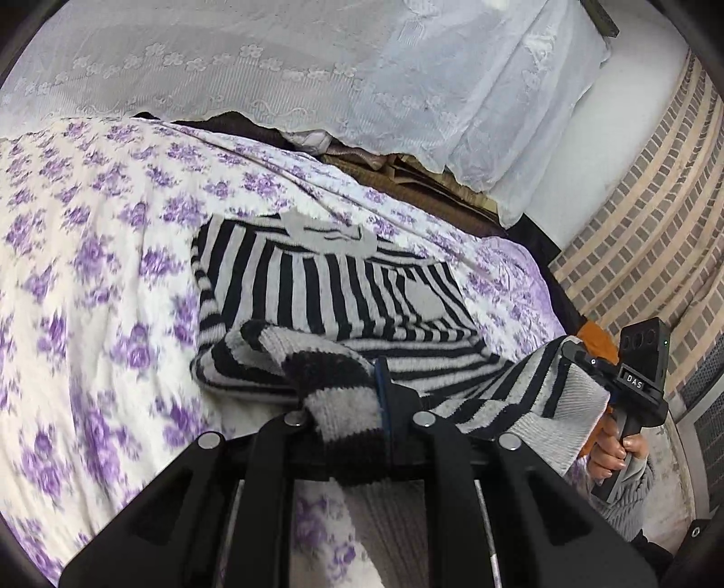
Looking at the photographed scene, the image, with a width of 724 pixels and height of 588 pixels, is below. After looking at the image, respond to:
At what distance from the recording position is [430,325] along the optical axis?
36.7 centimetres

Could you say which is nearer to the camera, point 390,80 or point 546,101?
point 390,80

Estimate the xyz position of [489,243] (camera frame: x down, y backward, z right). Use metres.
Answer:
(-0.161, -0.751, 0.389)

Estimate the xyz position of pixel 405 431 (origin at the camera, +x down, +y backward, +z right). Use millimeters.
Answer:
(39, -73, 14)

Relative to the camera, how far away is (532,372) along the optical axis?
0.762 feet

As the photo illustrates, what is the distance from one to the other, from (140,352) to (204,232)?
153 millimetres

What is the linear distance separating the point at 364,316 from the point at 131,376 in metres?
0.24

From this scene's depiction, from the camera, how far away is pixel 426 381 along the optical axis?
29.8 cm

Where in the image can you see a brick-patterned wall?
(647, 235)

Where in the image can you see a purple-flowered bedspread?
(99,253)

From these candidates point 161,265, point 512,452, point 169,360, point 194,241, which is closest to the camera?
point 512,452

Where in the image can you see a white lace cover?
(316,67)

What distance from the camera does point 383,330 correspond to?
12.16 inches

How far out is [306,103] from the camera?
52.5 centimetres

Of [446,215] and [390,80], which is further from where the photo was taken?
[446,215]

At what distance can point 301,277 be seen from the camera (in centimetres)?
30.6

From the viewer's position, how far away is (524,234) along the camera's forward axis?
91.9cm

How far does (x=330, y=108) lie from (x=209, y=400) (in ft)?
2.08

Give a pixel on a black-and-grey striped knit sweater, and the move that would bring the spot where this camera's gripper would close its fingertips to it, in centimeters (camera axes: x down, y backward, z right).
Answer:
(325, 284), offset (-5.0, -18.0, -3.7)

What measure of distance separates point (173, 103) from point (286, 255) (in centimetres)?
52.8

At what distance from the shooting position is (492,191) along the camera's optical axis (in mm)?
811
